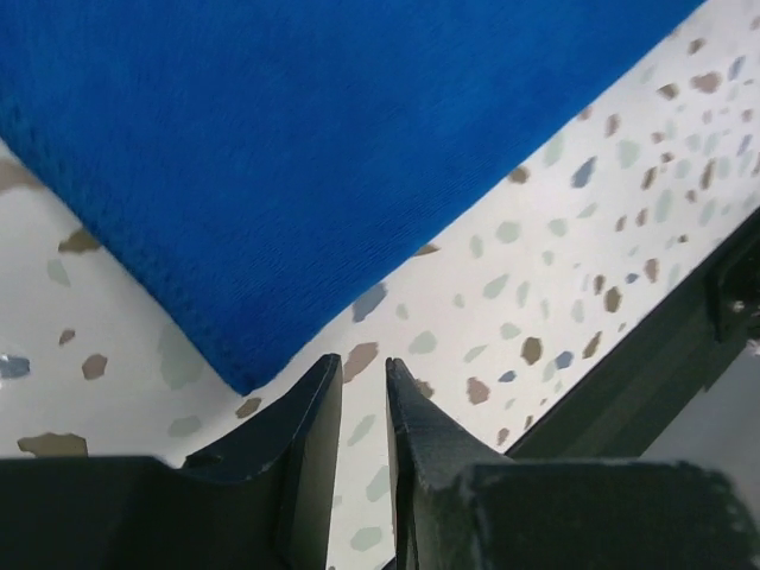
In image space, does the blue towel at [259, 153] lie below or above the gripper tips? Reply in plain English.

The blue towel at [259, 153] appears above the gripper tips in the 2D image.

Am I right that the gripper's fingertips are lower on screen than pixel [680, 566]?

No.

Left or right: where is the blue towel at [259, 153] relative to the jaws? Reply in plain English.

From what I can see, left.

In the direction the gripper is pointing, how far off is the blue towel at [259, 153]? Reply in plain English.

Around 3.9 centimetres to go.

